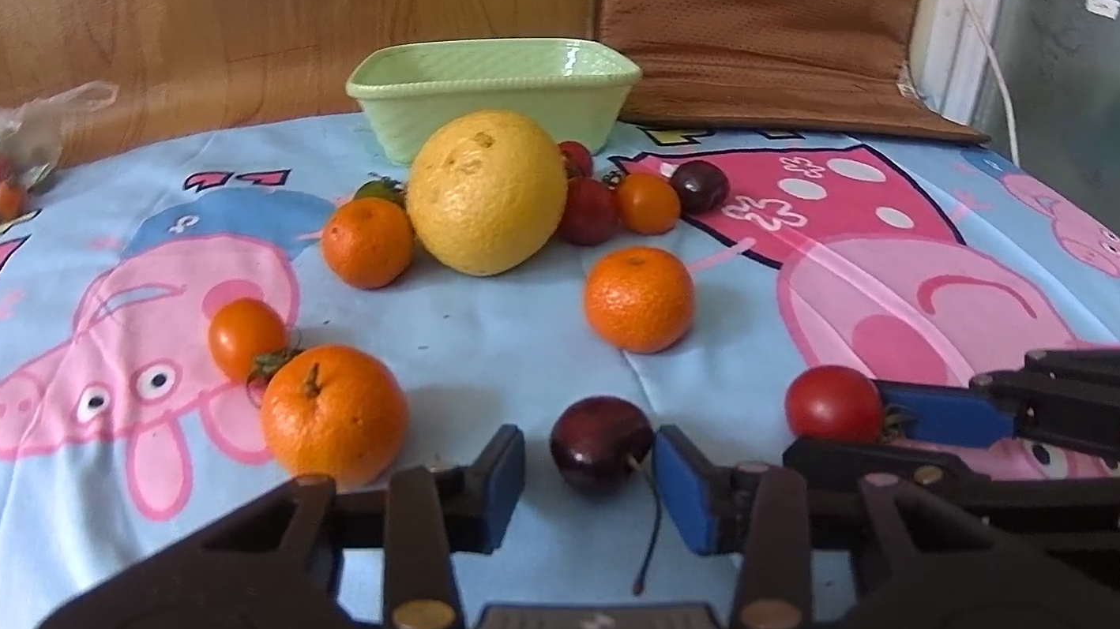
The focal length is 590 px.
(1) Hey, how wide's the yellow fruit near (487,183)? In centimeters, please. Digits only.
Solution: 6.2
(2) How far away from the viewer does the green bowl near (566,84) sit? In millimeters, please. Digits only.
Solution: 304
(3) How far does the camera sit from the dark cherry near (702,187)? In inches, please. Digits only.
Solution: 11.2
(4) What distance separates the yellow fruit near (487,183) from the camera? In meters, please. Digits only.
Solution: 0.207
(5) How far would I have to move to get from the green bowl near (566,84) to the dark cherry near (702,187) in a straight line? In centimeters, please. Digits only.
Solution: 9.4
